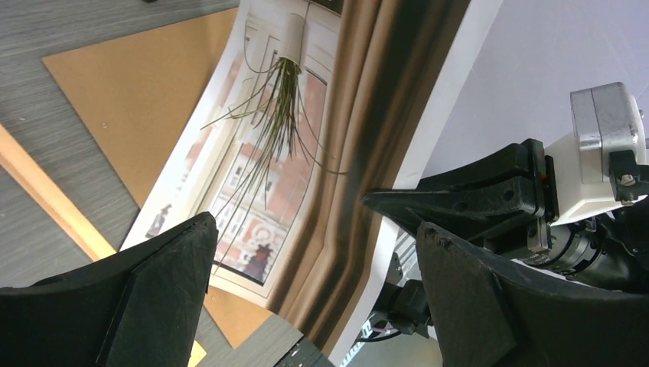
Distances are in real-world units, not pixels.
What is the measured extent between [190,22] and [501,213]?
15.48 inches

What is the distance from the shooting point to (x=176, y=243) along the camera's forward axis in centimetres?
10.5

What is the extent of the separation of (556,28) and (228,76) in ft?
1.647

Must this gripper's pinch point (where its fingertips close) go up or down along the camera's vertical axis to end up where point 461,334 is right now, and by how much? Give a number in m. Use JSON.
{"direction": "down", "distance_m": 0.027}

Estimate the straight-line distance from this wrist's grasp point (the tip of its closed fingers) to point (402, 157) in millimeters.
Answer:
120

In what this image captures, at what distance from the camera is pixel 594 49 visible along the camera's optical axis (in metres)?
0.492

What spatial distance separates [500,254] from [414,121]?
114 millimetres

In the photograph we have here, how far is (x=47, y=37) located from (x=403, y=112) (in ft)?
1.108

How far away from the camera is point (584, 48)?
0.499 meters

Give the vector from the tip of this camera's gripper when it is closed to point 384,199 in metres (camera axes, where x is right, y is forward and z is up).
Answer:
(0.052, 0.119, 0.006)

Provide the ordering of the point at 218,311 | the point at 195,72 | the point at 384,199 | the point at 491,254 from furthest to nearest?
1. the point at 218,311
2. the point at 195,72
3. the point at 384,199
4. the point at 491,254

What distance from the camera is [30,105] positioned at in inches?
11.93

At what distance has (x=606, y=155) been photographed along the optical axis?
0.540 ft

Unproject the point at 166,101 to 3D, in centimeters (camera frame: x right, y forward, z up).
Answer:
(-18.3, 38.1, 9.6)

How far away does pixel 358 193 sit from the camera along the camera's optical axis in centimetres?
28.9

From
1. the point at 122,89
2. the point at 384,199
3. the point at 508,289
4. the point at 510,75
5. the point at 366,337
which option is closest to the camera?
the point at 508,289

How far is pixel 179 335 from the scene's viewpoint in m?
0.109

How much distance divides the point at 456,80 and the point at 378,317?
56.7 cm

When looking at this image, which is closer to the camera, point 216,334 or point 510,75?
point 216,334

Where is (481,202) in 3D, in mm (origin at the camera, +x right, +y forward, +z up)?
(106, 222, -13)

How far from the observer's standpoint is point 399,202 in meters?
0.261

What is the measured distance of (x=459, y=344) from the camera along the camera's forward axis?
3.98 inches

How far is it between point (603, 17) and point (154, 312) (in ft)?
2.121

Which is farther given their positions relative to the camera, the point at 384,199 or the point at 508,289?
the point at 384,199

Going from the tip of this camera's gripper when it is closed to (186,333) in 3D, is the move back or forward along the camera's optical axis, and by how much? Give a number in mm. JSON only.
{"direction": "back", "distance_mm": 35}

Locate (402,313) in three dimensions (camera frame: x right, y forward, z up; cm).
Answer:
(13.1, 55.6, -21.9)

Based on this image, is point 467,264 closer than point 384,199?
Yes
